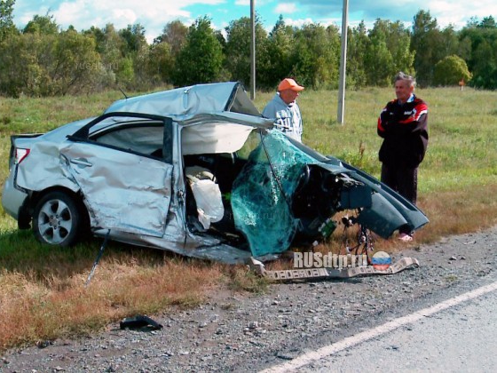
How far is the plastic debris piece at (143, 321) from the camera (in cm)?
464.5
